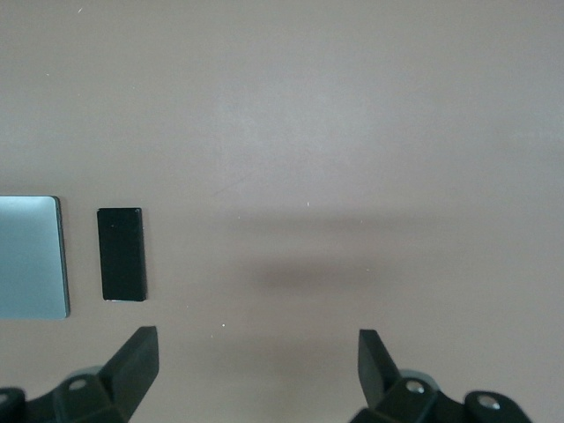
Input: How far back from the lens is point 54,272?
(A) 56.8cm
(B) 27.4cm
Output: (A) 56.8cm
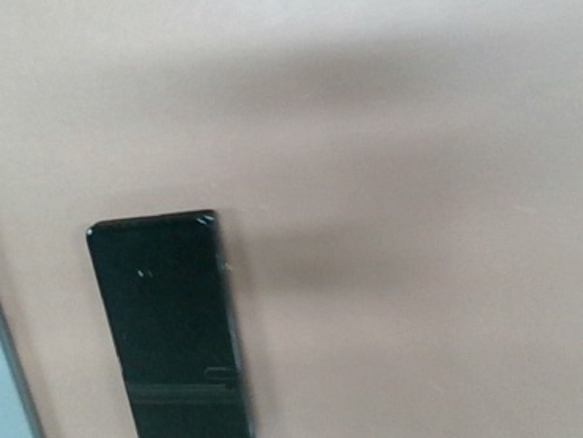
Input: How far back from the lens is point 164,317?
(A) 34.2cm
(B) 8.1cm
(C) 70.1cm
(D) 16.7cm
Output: (A) 34.2cm
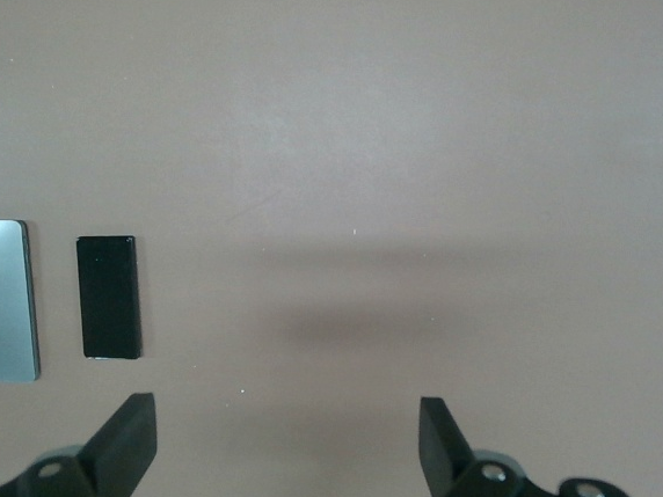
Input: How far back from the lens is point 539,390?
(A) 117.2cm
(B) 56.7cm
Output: (B) 56.7cm
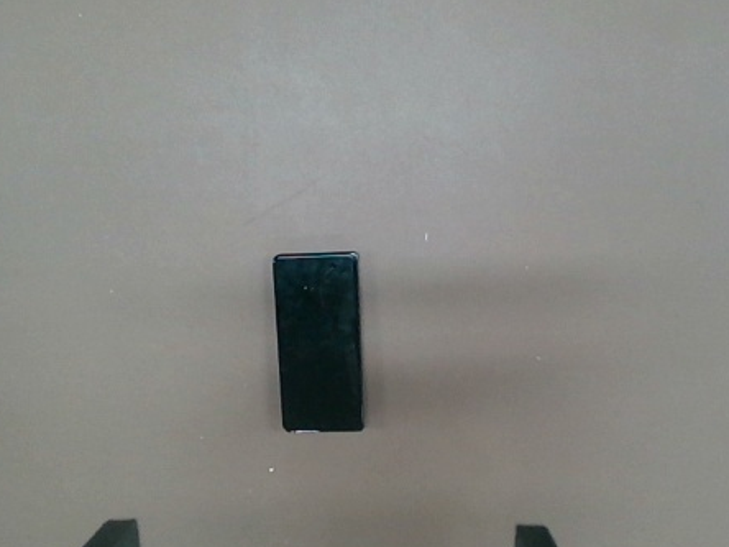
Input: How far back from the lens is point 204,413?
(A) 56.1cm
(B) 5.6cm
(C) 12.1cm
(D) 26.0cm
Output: (A) 56.1cm
